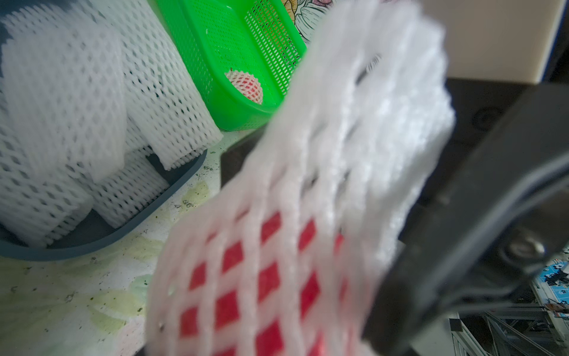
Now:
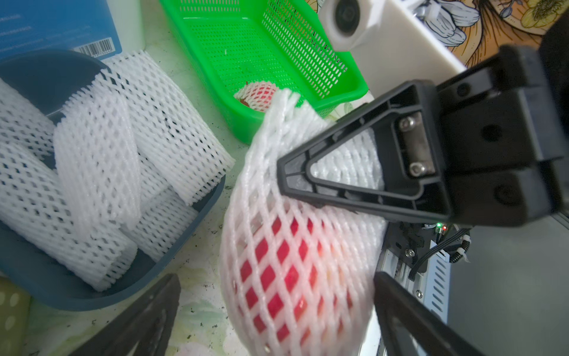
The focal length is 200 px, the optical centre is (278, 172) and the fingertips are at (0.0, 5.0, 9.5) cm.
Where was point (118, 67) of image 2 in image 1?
[103, 3]
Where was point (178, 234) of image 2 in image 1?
[145, 199]
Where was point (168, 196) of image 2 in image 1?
[137, 157]
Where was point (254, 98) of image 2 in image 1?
[239, 85]
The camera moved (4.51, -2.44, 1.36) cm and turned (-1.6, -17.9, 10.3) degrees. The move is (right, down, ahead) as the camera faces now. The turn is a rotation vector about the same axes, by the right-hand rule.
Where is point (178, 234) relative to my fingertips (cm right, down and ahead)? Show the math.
In image 1: (145, 199)
Lens distortion: small
Without the rotation = (145, 199) rotated by (1.6, 17.9, -10.3) degrees = (227, 205)
Parallax in x = 227 - 178 = 49 px
Pixels from centre = 227 - 278 = -51 px
Depth = (focal length * move right - pixels from centre * move ahead) / parallax = (200 * 4.51 - (-51) * 1.36) / 49 = (902 - (-69.36)) / 49 = 971.36 / 49 = 19.8 cm
Right of the camera ≈ -9.9 cm
Down from the camera ≈ 5.8 cm
From the fingertips = (right, down, depth) - fingertips = (-9.9, 5.8, 19.8) - (0.0, 5.0, 9.5) = (-9.9, 0.8, 10.3) cm
Would closing now pinch that exact spot? no
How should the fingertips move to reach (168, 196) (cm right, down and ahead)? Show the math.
In image 1: (137, 157)
Lens distortion: small
Without the rotation = (137, 157) rotated by (1.6, 17.9, -10.3) degrees = (215, 171)
Parallax in x = 215 - 168 = 47 px
Pixels from centre = 215 - 278 = -63 px
Depth = (focal length * move right - pixels from centre * move ahead) / parallax = (200 * 4.51 - (-63) * 1.36) / 47 = (902 - (-85.68)) / 47 = 987.68 / 47 = 21.0 cm
Right of the camera = (x - centre x) * depth / focal length = (168 - 278) * 21.0 / 200 = -11.6 cm
Down from the camera = (y - centre y) * depth / focal length = (196 - 172) * 21.0 / 200 = 2.5 cm
From the fingertips = (right, down, depth) - fingertips = (-11.6, 2.5, 21.0) - (0.0, 5.0, 9.5) = (-11.6, -2.5, 11.5) cm
Would closing now pinch that exact spot? no
